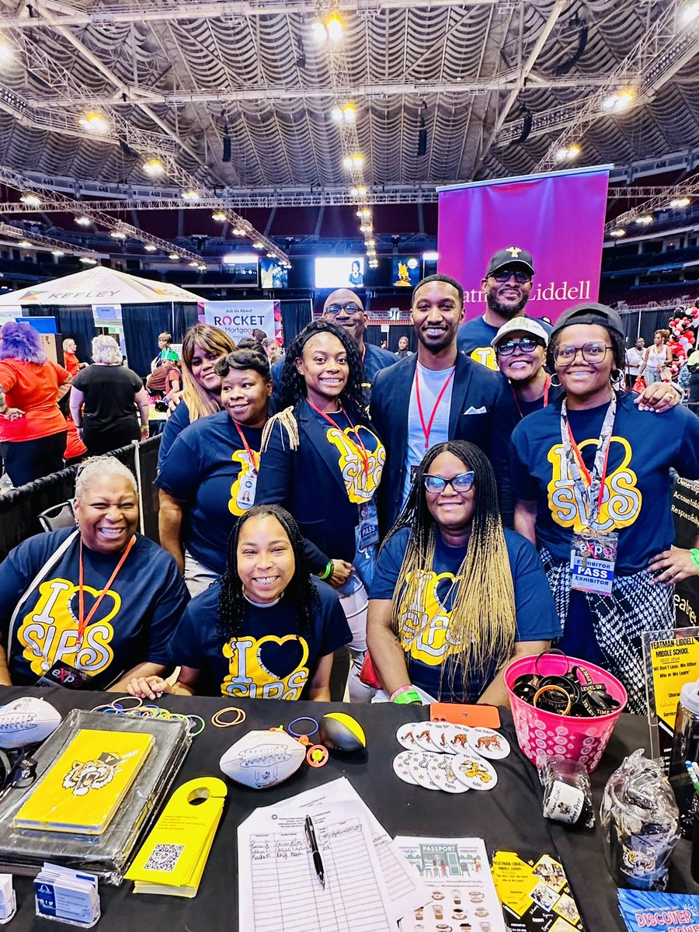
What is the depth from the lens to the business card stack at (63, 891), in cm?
78.4
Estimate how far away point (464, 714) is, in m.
1.219
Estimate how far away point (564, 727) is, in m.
1.027
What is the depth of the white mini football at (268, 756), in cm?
100.1
